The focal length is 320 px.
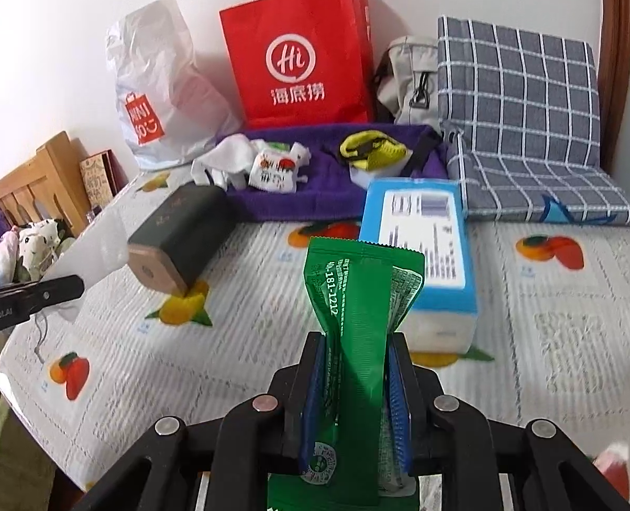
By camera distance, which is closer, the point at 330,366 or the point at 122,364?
the point at 330,366

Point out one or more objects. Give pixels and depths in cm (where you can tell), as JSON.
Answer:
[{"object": "green packet", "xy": [357, 323], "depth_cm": 11.5}, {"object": "fruit-print tablecloth", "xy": [585, 323], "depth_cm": 20.4}, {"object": "purple towel", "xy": [328, 187]}]

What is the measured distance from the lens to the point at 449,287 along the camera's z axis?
200mm

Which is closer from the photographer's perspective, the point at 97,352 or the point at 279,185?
the point at 97,352

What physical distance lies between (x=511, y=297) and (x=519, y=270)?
1.46 inches

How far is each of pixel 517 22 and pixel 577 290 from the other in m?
0.508

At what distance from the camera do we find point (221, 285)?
32.5 centimetres

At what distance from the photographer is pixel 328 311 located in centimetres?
12.3

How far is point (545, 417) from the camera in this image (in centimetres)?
16.3

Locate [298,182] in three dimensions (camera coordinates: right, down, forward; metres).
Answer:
(-0.024, -0.100, 0.438)

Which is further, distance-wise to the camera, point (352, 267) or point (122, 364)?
point (122, 364)

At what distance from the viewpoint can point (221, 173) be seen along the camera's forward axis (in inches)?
15.67

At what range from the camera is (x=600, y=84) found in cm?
37.4

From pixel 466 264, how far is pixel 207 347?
226mm

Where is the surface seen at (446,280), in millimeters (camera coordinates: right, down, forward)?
(89, 17, 204)

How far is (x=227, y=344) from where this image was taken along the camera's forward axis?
269 millimetres

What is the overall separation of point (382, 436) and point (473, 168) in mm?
345

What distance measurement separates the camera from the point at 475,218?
316 mm
